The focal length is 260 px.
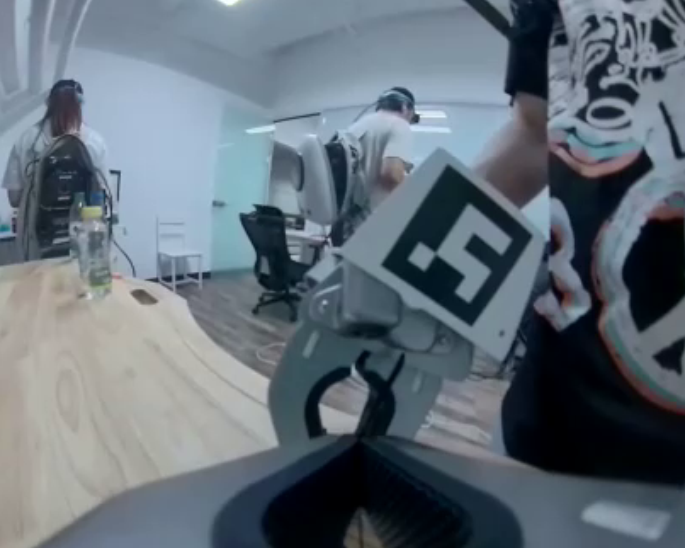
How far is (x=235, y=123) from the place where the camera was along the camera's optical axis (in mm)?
3382

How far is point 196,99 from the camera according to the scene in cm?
282.8

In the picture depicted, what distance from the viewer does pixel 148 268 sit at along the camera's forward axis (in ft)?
9.01

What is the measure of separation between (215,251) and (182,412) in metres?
3.72

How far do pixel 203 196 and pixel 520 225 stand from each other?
3.81m

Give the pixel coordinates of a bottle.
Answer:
(90, 251)

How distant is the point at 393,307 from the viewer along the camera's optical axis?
4.11 inches

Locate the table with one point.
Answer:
(12, 395)

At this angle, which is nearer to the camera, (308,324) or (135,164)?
(308,324)

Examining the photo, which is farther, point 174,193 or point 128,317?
point 174,193

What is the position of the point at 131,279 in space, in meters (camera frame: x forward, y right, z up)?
(0.540, -0.519, -0.001)

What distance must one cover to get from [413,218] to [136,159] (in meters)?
3.55

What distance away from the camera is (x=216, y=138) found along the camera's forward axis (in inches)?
126.28

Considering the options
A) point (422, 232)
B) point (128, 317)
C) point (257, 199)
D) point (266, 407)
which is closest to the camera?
point (422, 232)

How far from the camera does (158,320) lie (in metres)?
0.35

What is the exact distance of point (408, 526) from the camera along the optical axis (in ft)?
0.19

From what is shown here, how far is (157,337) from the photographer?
30.3cm

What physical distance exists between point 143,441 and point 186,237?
356.5 centimetres

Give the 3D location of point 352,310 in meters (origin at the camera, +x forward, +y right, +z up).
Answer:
(0.103, 0.004, -0.015)
